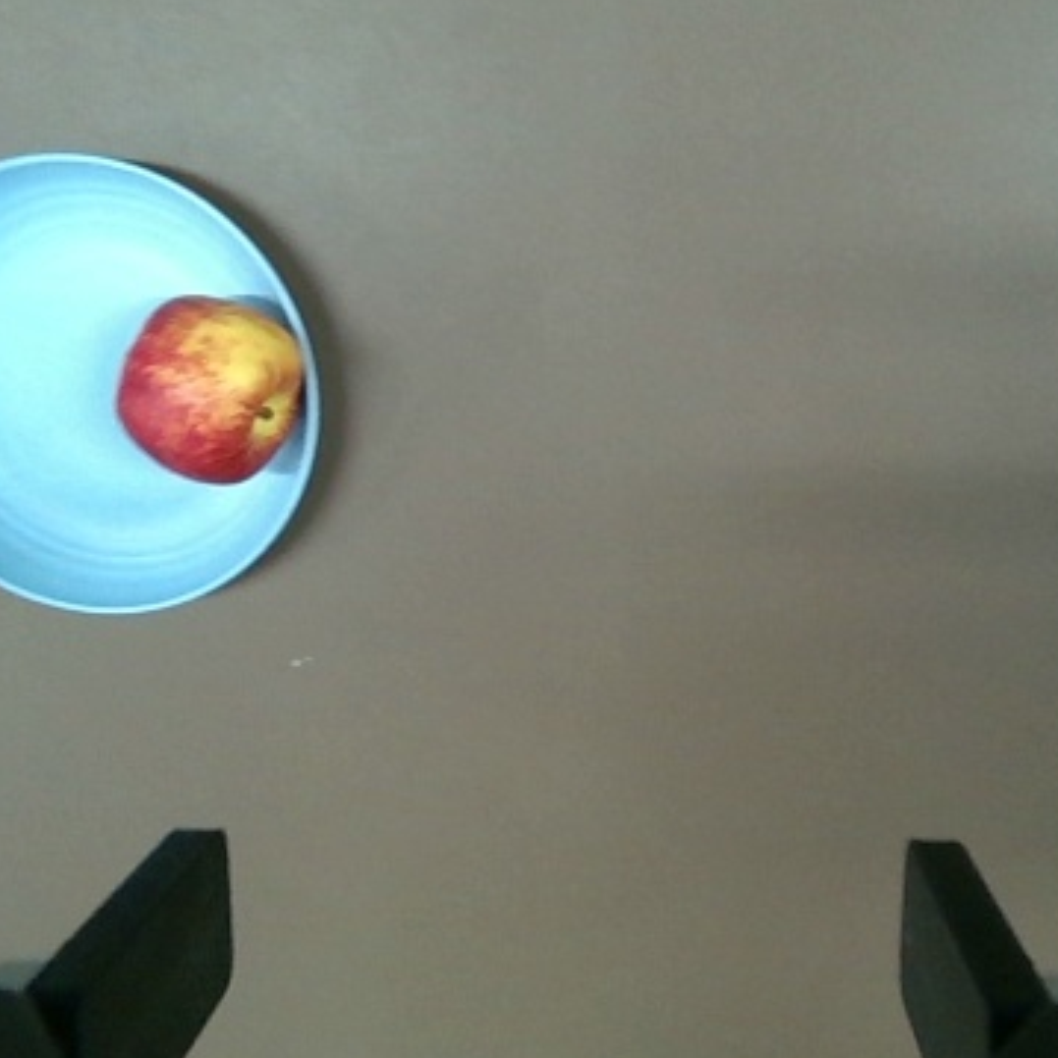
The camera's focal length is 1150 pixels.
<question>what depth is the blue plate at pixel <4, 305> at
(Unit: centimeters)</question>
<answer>49.6 cm</answer>
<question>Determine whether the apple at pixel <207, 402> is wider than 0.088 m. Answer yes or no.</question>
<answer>No</answer>
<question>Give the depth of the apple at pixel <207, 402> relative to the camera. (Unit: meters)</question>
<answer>0.443 m</answer>
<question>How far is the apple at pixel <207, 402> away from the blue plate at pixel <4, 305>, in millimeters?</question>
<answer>130 mm</answer>
